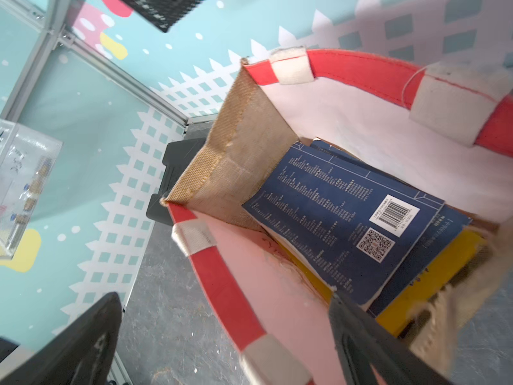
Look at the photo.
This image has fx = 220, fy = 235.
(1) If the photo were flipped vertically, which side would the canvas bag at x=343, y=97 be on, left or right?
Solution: right
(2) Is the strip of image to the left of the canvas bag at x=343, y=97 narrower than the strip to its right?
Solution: no
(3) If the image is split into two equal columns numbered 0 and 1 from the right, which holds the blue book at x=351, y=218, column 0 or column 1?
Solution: column 0
